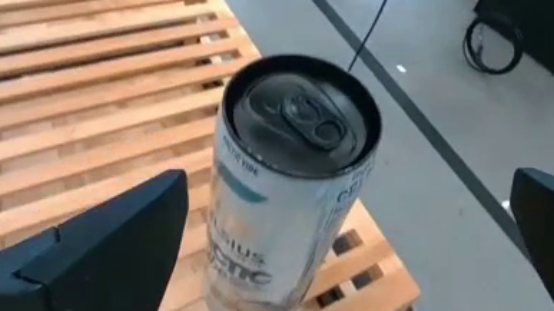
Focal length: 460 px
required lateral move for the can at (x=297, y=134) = left
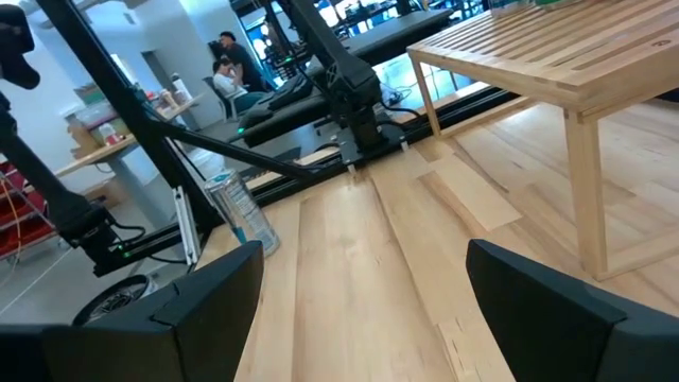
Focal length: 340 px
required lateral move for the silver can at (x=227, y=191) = left
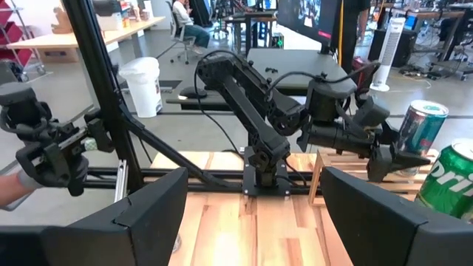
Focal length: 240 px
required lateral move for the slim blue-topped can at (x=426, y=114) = right
